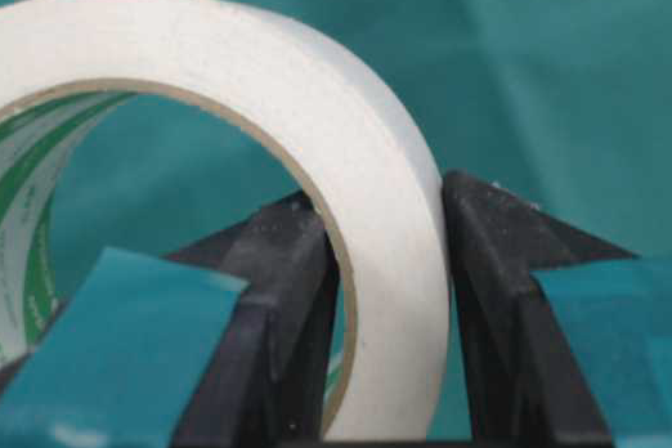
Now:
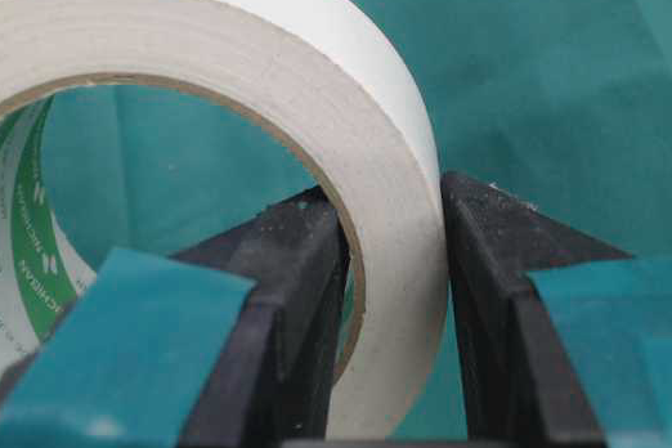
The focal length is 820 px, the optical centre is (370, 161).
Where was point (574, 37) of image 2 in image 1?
[357, 10]
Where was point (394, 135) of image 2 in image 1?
moved
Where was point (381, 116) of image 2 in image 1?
moved
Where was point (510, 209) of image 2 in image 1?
on the gripper
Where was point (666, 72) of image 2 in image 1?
[445, 46]
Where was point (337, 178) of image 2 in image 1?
moved
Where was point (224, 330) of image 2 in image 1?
on the gripper
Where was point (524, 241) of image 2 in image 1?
on the gripper
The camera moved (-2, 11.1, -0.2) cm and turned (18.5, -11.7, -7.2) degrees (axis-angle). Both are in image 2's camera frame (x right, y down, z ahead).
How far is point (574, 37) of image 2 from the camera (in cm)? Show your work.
Match in image 1: (357, 10)
Lens distortion: small
With the camera's turn undone = (357, 10) rotated by (-18.5, 11.7, 7.2) degrees = (529, 287)
Disparity in y = 287 - 37 = 250 px
Pixels from centre = 287 - 161 = 126 px
Depth = (focal length * move down - pixels from centre * move ahead) / disparity = (820 * 11.1 - 126 * (-0.2)) / 250 = (9102 - (-25.2)) / 250 = 9127.2 / 250 = 36.5 cm
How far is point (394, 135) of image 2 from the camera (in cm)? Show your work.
Match in image 1: it moved, so can't triangulate
Depth by eye ~ 12.5 cm
